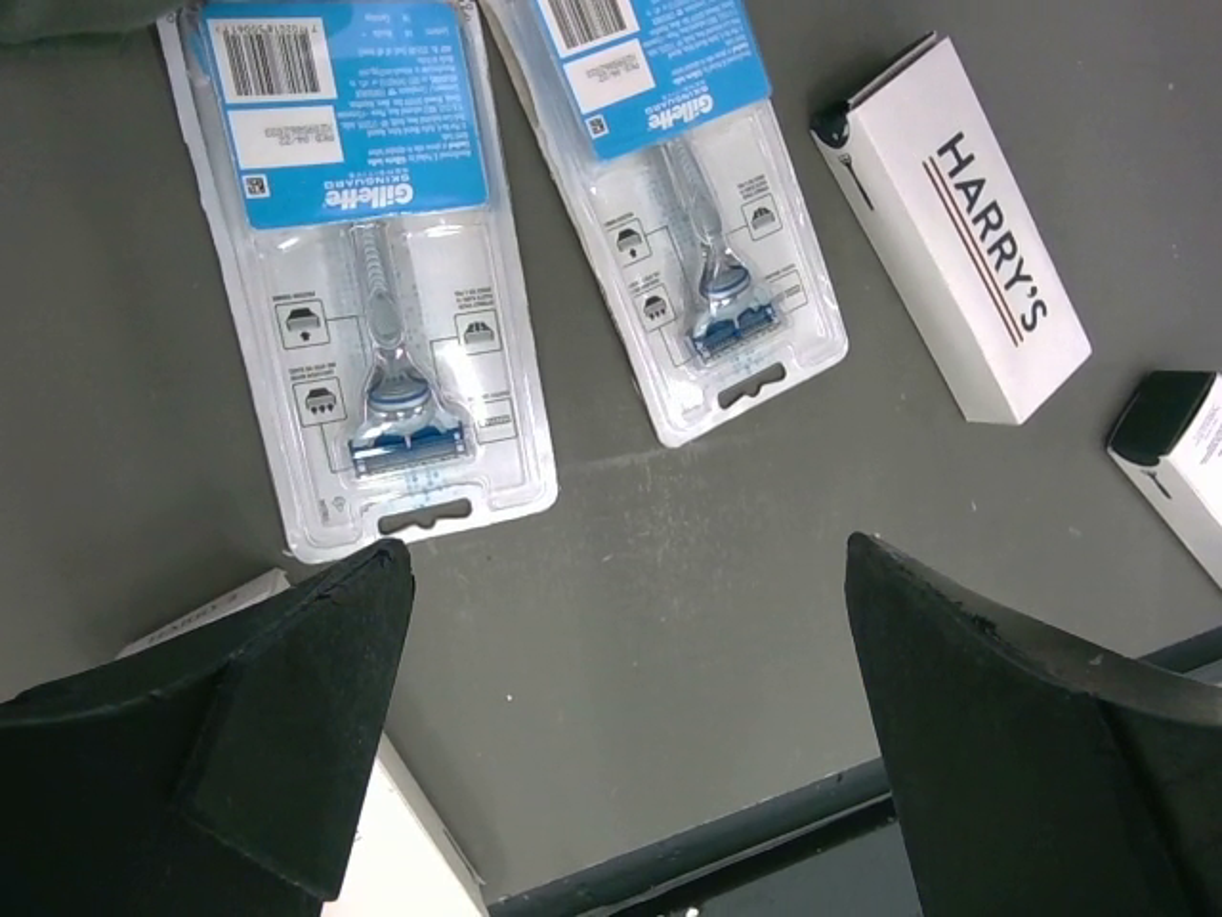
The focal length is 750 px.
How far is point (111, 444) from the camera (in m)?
0.252
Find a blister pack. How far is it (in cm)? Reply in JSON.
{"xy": [337, 119], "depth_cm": 24.5}
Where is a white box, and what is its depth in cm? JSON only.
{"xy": [909, 148], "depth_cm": 30.6}
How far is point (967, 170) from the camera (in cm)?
31.7
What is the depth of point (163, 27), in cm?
23.6
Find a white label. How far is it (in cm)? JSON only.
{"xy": [273, 138], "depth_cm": 23.9}
